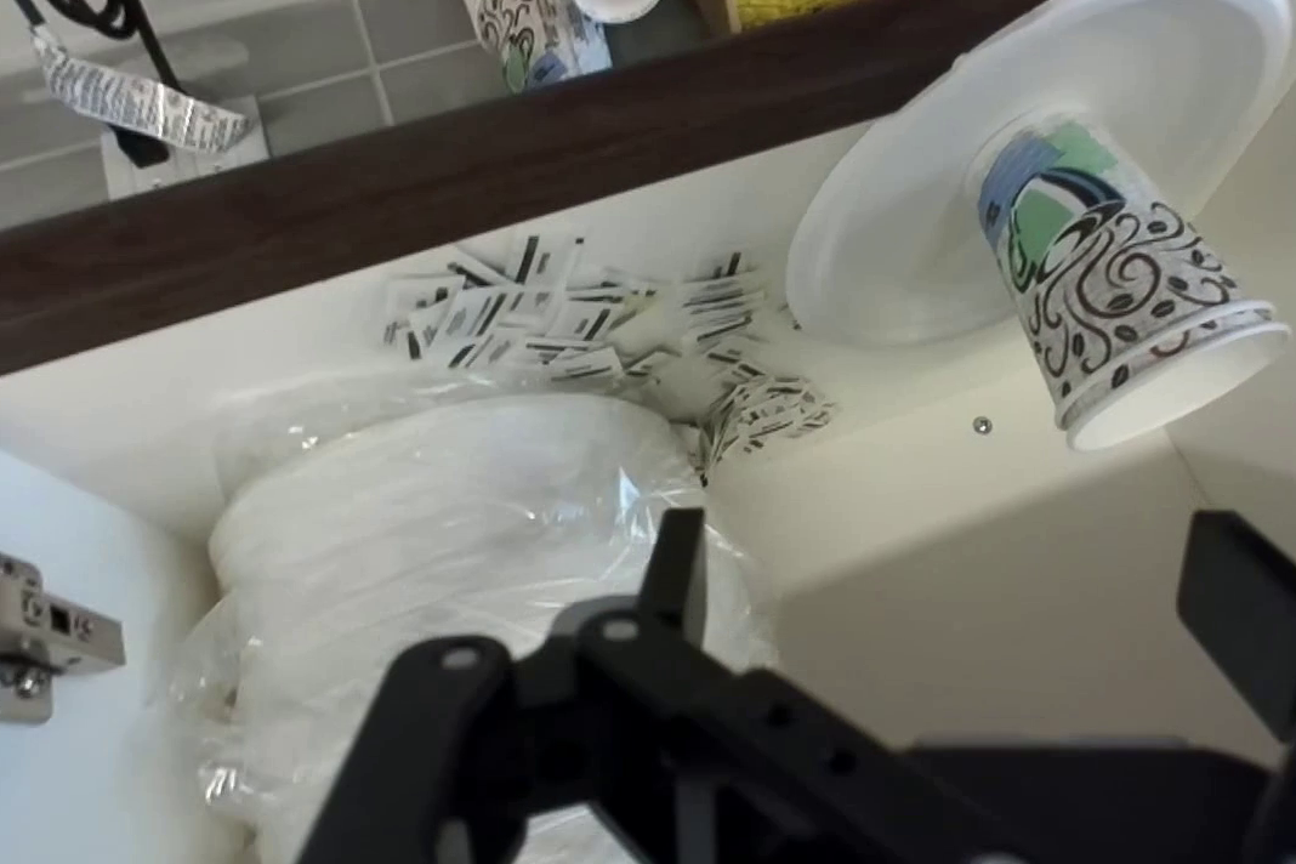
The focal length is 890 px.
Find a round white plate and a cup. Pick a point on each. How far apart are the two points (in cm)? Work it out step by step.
Round white plate: pixel (1153, 64), depth ≈ 34.9 cm
Cup: pixel (1148, 331), depth ≈ 29.6 cm
Difference in the image plane ≈ 11.4 cm
Depth difference = 34.9 − 29.6 = 5.3 cm
Straight-line distance = √(difference in the image plane² + depth difference²) = √(11.4² + 5.3²) = 12.6 cm
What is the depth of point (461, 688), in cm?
10.1
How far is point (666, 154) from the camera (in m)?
0.324
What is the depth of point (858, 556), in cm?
59.5
